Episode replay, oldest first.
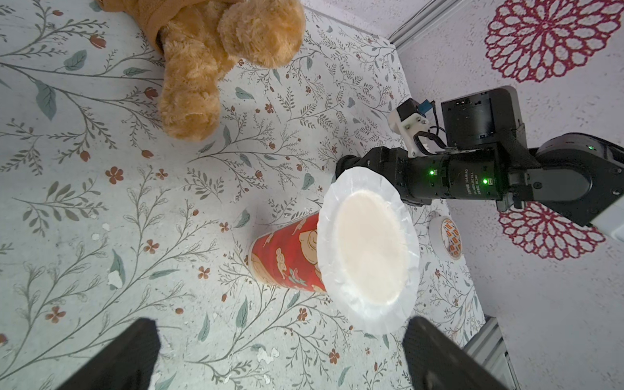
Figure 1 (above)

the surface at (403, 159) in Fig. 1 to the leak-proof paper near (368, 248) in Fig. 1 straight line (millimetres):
212
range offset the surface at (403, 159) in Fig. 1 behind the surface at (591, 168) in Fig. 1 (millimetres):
114
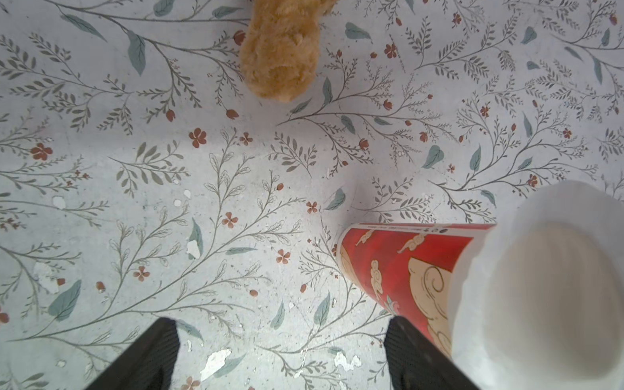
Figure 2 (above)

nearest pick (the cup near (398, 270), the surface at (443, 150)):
cup near (398, 270)
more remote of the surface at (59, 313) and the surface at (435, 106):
surface at (435, 106)
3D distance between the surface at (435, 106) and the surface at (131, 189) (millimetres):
331
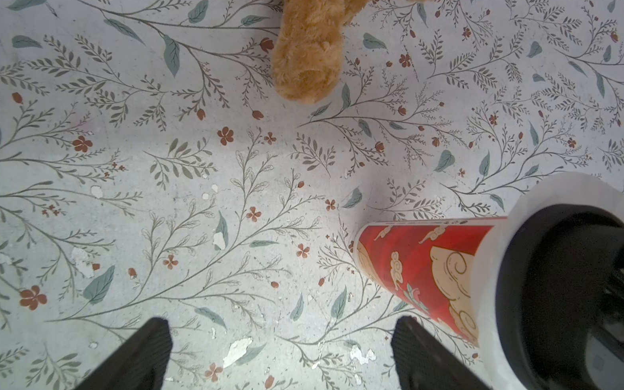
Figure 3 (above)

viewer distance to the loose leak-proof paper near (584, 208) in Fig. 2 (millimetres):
127
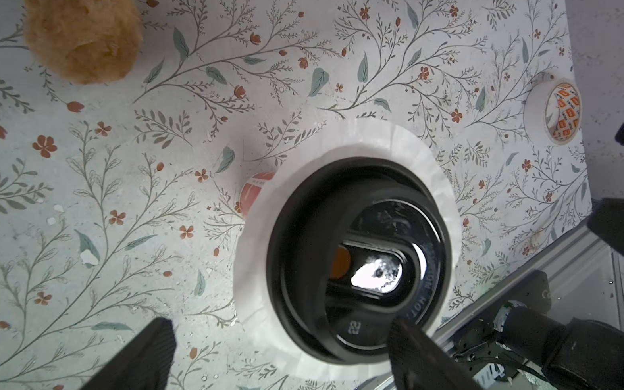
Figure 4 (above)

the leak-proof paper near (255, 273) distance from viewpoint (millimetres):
114
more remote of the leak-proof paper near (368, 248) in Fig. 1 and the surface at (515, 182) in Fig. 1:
surface at (515, 182) in Fig. 1
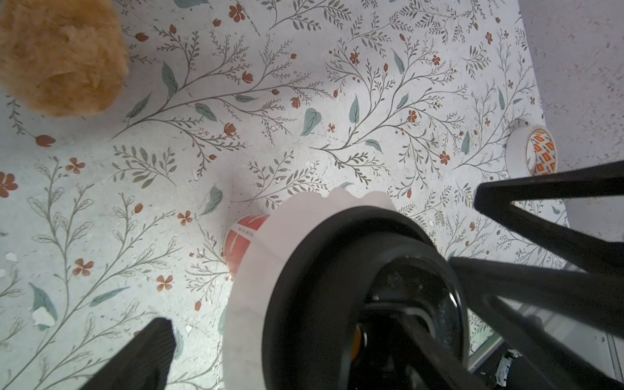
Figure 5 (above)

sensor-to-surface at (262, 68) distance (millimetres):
253
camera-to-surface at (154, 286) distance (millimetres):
219
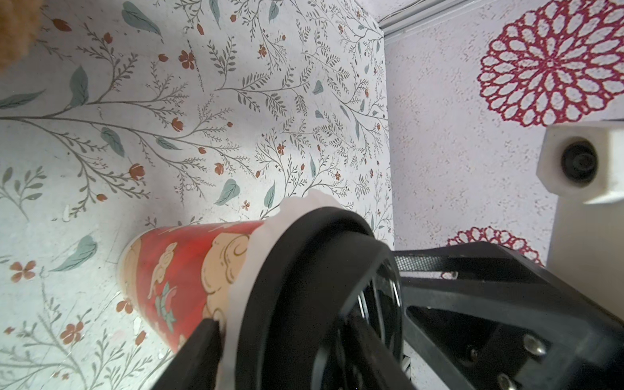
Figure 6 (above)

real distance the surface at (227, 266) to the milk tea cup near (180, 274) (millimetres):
36
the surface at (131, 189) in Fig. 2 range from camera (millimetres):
225
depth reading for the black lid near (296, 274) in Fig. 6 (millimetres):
89
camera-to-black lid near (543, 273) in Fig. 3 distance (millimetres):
127
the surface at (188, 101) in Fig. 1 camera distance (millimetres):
253
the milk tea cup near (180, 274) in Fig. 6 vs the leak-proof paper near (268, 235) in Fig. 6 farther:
milk tea cup
